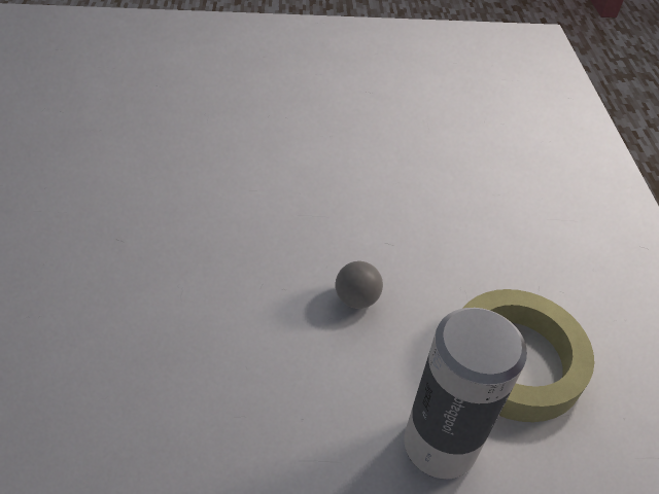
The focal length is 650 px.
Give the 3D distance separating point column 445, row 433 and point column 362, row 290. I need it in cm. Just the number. 15.0
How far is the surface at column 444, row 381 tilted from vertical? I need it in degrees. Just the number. 0
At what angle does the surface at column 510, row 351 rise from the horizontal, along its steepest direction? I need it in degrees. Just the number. 0
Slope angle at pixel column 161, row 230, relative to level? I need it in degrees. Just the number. 0
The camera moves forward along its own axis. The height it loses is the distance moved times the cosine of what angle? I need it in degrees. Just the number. 43
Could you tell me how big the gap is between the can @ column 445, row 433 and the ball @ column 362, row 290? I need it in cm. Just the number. 9.7
